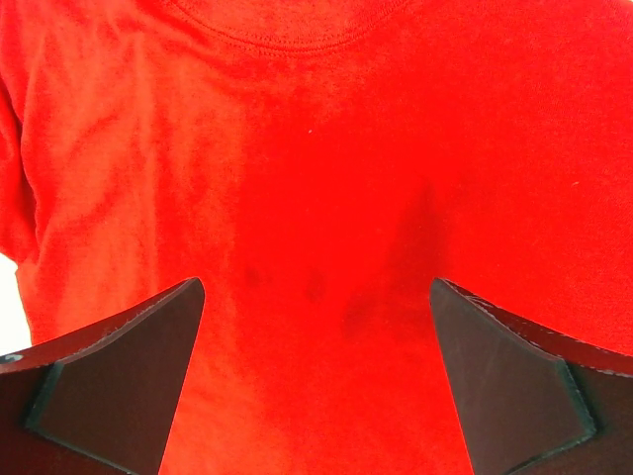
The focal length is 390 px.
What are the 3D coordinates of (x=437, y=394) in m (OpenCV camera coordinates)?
(0.059, 0.074, 0.191)

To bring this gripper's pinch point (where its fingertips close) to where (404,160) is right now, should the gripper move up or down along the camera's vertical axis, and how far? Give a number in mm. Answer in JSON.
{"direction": "up", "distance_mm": 51}

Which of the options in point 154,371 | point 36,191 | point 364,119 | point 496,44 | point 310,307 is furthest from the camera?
point 36,191

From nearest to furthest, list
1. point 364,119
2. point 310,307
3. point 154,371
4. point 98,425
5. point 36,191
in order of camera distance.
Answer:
1. point 98,425
2. point 154,371
3. point 364,119
4. point 310,307
5. point 36,191

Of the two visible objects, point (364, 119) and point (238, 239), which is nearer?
point (364, 119)

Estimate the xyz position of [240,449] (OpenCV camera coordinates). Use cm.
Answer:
(-4.9, 13.0, 24.2)

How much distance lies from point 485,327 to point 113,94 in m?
0.210

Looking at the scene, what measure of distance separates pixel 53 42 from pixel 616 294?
0.293 meters

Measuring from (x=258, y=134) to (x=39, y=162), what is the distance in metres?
0.145

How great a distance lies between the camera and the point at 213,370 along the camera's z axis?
0.232 meters

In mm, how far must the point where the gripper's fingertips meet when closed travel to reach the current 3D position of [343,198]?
47

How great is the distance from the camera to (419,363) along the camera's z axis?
0.620 feet

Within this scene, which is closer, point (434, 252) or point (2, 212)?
point (434, 252)

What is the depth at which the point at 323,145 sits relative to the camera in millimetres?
170

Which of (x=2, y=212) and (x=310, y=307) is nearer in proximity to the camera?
(x=310, y=307)

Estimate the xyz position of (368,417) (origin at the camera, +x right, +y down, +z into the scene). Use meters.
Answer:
(0.027, 0.094, 0.210)

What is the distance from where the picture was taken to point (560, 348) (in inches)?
3.18

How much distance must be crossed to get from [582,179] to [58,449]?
17.1 centimetres

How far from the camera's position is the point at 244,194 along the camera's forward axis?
19.3 centimetres

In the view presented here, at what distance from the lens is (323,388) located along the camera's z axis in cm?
21.5

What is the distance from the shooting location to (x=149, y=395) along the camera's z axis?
0.105 metres

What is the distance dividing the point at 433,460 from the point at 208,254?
6.37 inches

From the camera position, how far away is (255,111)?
0.178 m

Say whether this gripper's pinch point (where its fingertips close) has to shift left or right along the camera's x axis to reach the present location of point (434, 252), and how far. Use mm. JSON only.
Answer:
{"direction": "right", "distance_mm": 52}

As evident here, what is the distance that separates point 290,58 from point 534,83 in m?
0.095

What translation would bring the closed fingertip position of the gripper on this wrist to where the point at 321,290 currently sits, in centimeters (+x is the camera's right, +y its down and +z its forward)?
(0.3, 0.6, 4.4)

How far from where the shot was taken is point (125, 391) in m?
0.093
